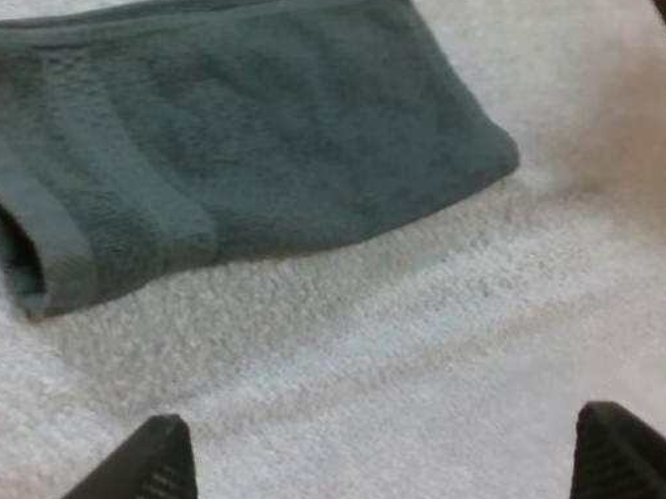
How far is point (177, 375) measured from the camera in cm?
32.7

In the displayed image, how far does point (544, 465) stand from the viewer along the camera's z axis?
0.405m

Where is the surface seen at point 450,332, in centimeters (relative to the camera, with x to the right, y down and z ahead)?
(6.1, 4.3, 40.7)

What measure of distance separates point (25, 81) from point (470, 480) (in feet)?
0.881

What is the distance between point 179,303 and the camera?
1.114 ft

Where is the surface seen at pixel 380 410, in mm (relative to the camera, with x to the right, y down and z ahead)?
(22, 75, 368)

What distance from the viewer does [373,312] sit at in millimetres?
388

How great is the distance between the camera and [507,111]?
499 mm

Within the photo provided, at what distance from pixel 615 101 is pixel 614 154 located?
5.1 centimetres

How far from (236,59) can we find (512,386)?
0.220 metres

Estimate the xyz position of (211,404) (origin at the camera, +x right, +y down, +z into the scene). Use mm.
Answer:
(-50, 64, 329)

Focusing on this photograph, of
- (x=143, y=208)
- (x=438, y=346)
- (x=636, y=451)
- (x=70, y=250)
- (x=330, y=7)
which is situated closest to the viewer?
(x=636, y=451)

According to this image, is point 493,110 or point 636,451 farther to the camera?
point 493,110

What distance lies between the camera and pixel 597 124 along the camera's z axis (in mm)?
544

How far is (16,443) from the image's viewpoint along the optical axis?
0.947 ft

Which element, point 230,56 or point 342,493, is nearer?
point 342,493

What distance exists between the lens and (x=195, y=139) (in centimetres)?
37.5

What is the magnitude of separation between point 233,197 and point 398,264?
93 millimetres

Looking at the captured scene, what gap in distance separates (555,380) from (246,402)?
184 mm

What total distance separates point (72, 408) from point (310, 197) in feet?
0.497

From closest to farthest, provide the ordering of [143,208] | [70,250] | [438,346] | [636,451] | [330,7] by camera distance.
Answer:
[636,451] < [70,250] < [143,208] < [438,346] < [330,7]

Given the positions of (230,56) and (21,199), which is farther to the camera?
(230,56)

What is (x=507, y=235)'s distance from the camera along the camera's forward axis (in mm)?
455
